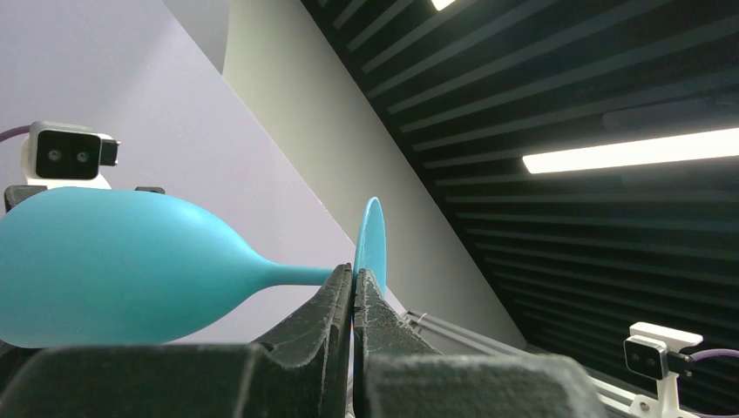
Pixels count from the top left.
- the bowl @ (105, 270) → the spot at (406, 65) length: 309.5 centimeters.
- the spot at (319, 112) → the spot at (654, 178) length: 226.5 centimeters.
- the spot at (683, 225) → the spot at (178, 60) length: 298.8 centimeters.
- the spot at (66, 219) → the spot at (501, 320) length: 395.6 centimeters.
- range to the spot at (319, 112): 269.6 centimeters.
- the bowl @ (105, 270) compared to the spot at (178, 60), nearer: The bowl @ (105, 270).
